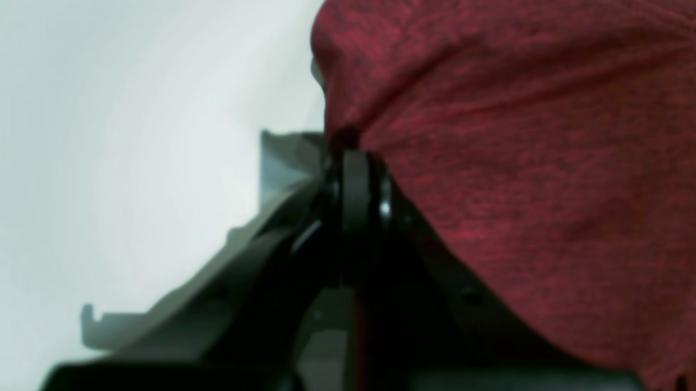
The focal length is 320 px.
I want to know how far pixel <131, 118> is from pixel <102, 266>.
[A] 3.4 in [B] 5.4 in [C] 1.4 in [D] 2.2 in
D

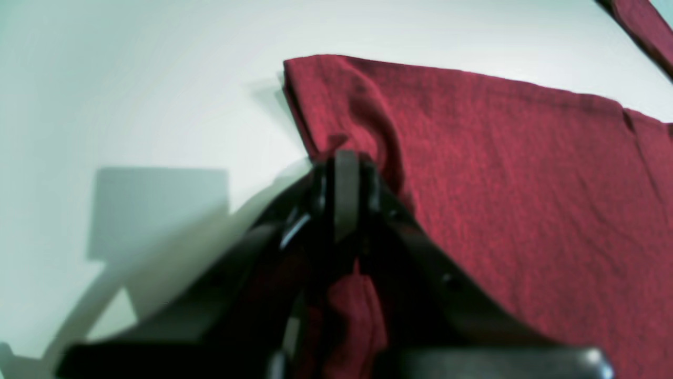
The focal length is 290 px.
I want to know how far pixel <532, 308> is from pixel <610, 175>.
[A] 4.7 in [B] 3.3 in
A

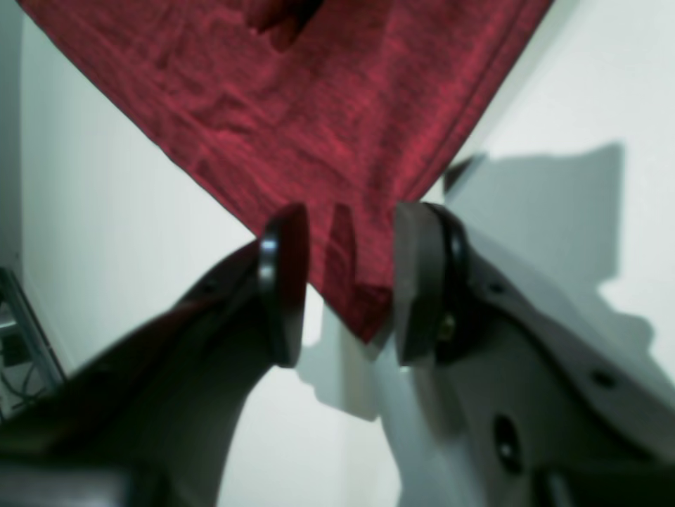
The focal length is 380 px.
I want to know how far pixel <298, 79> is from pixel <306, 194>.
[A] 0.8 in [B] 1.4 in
B

